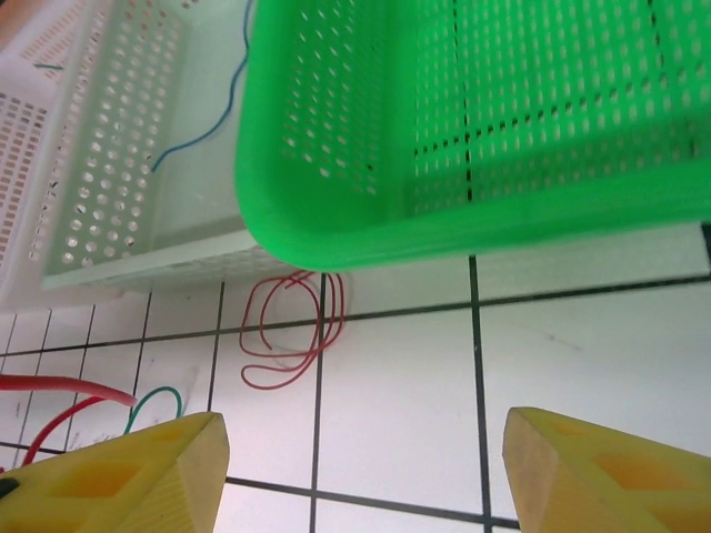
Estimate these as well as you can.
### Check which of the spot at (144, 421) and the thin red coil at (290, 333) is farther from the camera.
spot at (144, 421)

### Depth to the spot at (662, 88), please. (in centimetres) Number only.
20.0

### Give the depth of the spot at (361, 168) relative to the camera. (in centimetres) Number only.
25.5

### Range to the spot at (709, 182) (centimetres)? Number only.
10.3

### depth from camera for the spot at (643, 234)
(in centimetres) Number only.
19.2

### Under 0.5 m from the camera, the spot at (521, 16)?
Yes.

